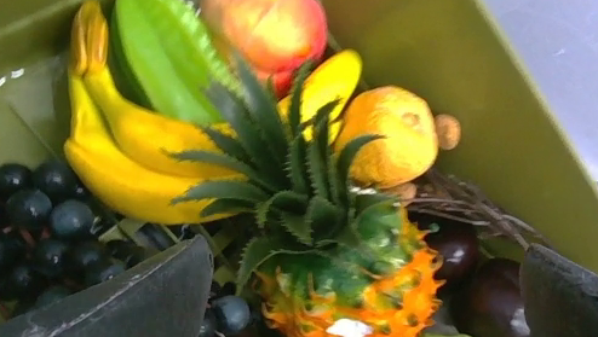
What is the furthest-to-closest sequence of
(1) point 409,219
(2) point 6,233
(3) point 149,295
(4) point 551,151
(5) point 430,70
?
(1) point 409,219 → (5) point 430,70 → (4) point 551,151 → (2) point 6,233 → (3) point 149,295

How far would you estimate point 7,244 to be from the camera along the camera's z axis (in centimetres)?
25.1

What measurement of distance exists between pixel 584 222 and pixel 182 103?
0.24m

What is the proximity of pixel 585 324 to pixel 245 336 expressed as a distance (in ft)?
0.65

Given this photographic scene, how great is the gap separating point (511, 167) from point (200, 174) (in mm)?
182

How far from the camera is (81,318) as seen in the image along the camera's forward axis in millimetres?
94

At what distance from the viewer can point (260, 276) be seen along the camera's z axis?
26.4 centimetres

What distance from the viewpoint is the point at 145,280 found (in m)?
0.12

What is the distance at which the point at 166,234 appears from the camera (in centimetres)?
28.3

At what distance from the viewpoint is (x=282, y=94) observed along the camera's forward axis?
0.992 feet

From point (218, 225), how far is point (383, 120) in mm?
112

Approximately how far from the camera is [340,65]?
0.31 metres

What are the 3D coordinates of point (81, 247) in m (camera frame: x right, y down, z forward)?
(-0.094, 0.035, 0.241)

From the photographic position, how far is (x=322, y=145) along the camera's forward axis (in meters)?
0.23

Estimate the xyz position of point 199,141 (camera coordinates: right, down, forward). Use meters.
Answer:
(-0.046, -0.012, 0.255)

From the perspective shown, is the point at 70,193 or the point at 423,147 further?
the point at 423,147

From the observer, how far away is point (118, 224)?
11.25 inches

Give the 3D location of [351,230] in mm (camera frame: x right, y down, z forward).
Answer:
(25, 29, 243)

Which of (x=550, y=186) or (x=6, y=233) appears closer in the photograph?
(x=6, y=233)

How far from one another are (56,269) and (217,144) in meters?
0.09

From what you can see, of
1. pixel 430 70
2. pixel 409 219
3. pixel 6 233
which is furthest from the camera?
pixel 409 219

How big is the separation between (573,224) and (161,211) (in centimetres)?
23.4

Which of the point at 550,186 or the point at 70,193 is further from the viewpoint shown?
the point at 550,186
